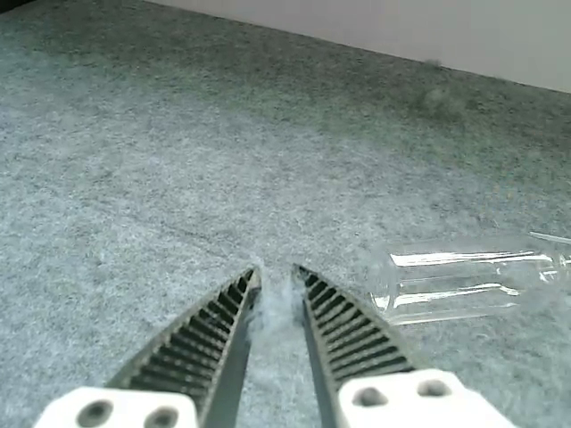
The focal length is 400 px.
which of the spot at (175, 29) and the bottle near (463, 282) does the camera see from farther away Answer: the spot at (175, 29)
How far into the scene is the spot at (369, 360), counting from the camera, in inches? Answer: approx. 3.4 inches
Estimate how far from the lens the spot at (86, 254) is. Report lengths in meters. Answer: approx. 0.235 meters
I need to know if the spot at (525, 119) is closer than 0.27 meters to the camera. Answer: no
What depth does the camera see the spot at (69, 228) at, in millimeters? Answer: approx. 247 millimeters
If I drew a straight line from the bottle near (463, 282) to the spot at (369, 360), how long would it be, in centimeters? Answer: approx. 17.2 centimeters
